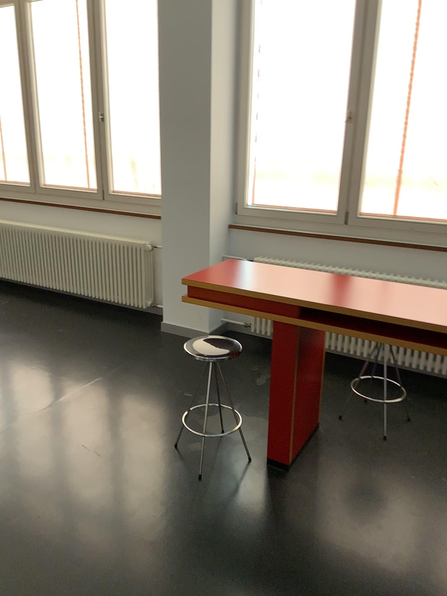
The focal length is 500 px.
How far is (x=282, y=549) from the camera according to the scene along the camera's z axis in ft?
6.44

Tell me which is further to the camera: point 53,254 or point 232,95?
point 53,254

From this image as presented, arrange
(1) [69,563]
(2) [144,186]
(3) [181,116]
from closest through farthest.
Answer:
(1) [69,563], (3) [181,116], (2) [144,186]

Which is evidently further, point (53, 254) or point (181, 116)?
point (53, 254)

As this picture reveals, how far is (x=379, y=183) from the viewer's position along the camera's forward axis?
3453mm

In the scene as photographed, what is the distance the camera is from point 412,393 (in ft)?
10.7

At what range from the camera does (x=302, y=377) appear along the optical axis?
8.00 ft

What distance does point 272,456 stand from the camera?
244 centimetres

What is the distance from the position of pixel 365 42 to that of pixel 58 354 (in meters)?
2.99

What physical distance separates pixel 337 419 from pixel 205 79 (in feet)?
7.77

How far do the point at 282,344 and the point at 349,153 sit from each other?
1616 millimetres

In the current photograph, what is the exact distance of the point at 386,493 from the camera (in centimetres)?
230

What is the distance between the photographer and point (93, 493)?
2.25 meters

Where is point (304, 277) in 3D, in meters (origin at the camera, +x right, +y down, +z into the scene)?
(0.41, -0.07, 2.45)

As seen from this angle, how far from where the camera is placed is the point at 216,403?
306 cm

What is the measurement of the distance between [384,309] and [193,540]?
1.22m

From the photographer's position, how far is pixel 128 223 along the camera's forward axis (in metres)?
4.48

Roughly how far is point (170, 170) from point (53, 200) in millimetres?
1699

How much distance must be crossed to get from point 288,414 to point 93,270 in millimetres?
2749

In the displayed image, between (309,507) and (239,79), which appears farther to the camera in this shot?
(239,79)

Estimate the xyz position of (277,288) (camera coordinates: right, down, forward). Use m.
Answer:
(0.25, -0.01, 2.32)

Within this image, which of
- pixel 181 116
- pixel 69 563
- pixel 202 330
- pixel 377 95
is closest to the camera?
pixel 69 563

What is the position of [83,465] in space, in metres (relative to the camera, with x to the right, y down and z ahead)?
(-0.68, 0.86, 2.44)
